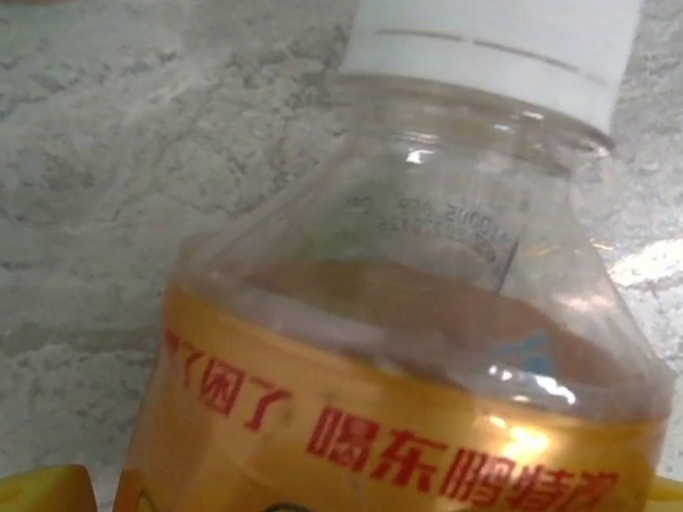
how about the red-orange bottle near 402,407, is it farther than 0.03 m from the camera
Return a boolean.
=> True
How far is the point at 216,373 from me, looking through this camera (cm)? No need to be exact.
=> About 7 cm
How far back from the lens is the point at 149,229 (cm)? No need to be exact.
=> About 10 cm
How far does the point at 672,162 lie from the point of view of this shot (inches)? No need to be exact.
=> About 4 in
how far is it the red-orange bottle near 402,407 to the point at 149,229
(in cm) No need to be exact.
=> About 6 cm
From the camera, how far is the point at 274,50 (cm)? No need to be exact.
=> About 10 cm
